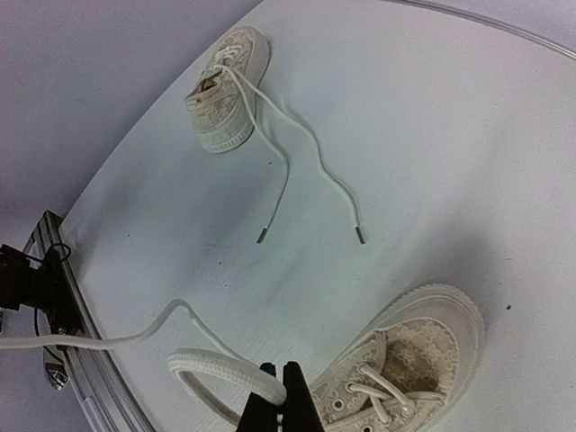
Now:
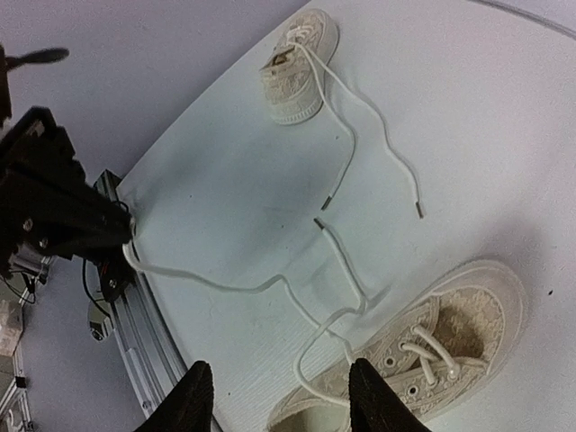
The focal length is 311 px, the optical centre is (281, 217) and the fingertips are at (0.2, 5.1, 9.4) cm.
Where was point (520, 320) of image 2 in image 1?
[476, 345]
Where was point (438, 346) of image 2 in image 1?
[388, 385]
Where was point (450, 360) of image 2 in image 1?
[402, 397]
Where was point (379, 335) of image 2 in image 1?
[324, 377]
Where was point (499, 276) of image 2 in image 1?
[449, 303]
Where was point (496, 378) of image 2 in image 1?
[456, 407]
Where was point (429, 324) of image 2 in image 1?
[377, 362]
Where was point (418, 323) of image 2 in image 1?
[364, 362]
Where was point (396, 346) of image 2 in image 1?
[343, 388]
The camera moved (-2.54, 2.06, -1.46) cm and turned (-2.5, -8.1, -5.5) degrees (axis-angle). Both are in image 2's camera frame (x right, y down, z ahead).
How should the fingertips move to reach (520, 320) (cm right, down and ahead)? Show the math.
Match in image 1: (476, 345)
Lens distortion: too large to triangulate
Depth ~ 17.1 cm
Right of the camera ~ 17.4 cm
Down from the camera ~ 7.5 cm
Offset = (right, down, depth) - fingertips = (17.4, 7.5, 17.1) - (0.2, 5.1, 9.4) = (17.2, 2.4, 7.7) cm
If I closed now, would that point be between the fingertips? no
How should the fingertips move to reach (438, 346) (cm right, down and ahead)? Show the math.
Match in image 1: (388, 385)
Lens distortion: too large to triangulate
Depth ~ 18.6 cm
Right of the camera ~ 11.0 cm
Down from the camera ~ 9.1 cm
Offset = (right, down, depth) - fingertips = (11.0, 9.1, 18.6) - (0.2, 5.1, 9.4) = (10.8, 4.0, 9.2) cm
If I closed now, would that point be between the fingertips? no
